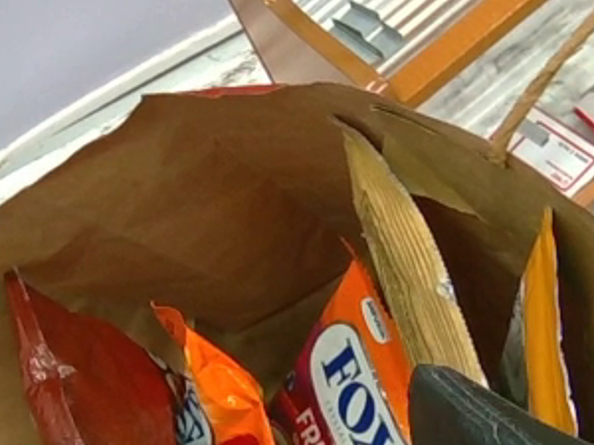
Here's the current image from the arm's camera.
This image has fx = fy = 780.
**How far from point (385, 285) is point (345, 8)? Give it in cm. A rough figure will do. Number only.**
19

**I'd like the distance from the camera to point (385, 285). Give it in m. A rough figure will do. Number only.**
0.26

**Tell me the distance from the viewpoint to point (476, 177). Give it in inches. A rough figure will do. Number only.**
9

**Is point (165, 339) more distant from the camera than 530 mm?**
no

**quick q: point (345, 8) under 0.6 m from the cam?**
yes

